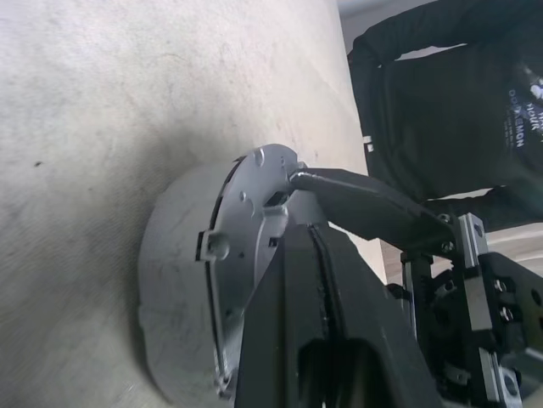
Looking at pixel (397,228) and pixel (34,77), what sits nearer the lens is pixel (34,77).
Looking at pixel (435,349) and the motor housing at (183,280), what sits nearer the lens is the motor housing at (183,280).
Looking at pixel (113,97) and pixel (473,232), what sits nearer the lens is pixel (113,97).
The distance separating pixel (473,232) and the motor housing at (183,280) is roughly 11.6 centimetres.
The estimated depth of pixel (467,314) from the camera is 12.4 centimetres.
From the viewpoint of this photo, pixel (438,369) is 13.1 centimetres away.
